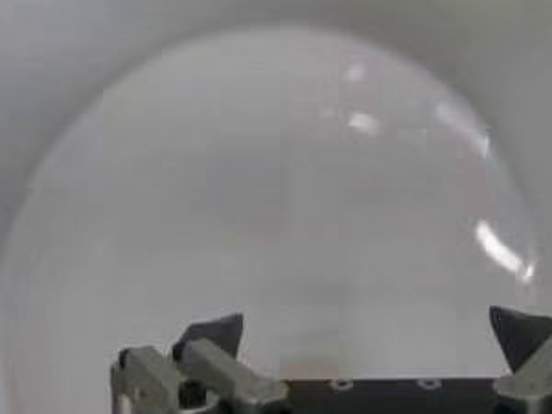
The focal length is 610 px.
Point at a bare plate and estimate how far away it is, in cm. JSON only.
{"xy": [264, 205], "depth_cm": 35.7}
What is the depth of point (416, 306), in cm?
38.7
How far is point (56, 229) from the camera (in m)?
0.31
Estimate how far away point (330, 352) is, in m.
0.37
